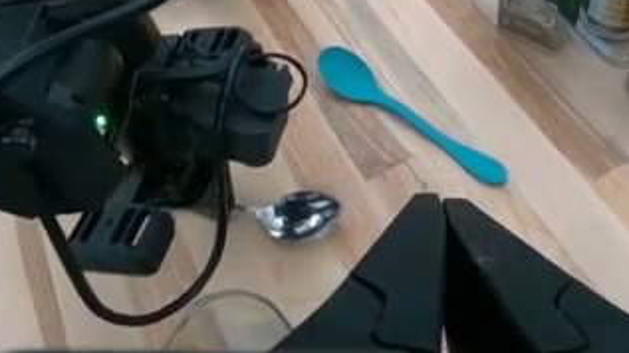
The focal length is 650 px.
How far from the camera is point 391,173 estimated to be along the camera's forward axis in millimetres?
466

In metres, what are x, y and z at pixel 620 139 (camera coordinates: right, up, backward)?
(0.222, 0.026, -0.445)

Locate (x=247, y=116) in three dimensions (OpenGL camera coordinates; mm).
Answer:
(-37, 35, -367)

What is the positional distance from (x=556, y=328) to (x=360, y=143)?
42.5cm

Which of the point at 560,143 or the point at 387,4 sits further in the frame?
the point at 387,4

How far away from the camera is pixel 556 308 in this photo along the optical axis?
0.066 meters

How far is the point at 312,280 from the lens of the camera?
0.435 m

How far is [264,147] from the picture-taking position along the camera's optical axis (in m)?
0.373

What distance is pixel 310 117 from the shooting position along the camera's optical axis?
1.658ft

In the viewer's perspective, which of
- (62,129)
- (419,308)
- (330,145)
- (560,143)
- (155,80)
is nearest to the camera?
(419,308)

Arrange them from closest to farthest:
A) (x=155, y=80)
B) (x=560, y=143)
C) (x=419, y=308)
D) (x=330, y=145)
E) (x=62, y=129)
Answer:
(x=419, y=308)
(x=62, y=129)
(x=155, y=80)
(x=560, y=143)
(x=330, y=145)

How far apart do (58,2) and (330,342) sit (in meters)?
0.264

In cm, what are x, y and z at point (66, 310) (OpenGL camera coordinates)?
(-16.2, -8.7, -45.7)

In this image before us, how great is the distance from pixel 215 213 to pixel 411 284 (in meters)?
0.410

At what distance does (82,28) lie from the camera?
28.4 cm

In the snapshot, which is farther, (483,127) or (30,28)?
(483,127)

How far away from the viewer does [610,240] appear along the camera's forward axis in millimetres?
410

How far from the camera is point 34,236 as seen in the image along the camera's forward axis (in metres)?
0.492

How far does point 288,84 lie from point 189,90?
0.184 ft

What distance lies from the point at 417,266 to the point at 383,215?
1.233 ft

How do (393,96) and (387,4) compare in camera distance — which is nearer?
(393,96)

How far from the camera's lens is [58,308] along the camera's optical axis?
18.05 inches

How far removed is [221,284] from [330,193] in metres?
0.096
